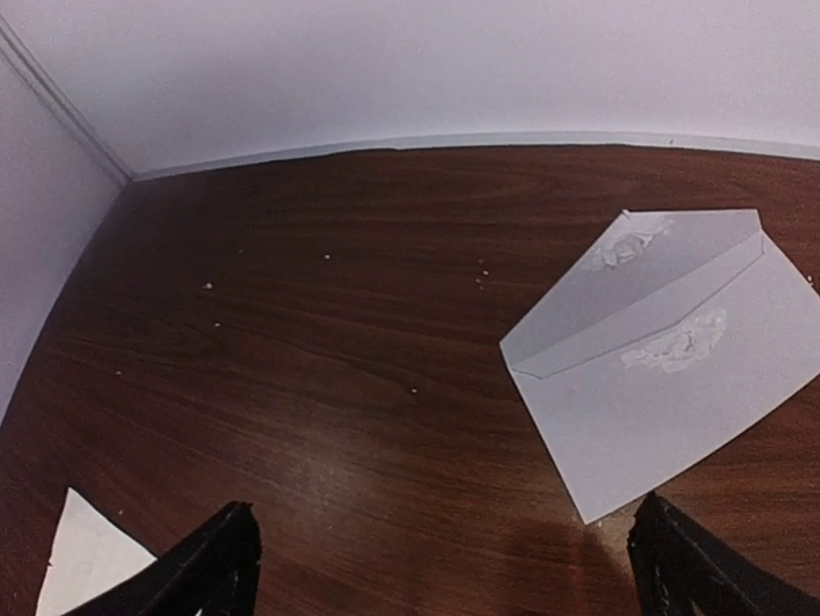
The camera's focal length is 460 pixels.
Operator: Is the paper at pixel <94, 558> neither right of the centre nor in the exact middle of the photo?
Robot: yes
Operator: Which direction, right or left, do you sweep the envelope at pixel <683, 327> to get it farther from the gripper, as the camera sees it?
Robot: right
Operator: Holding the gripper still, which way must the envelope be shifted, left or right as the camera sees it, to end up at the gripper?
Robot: left
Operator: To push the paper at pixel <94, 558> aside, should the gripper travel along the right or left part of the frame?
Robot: left
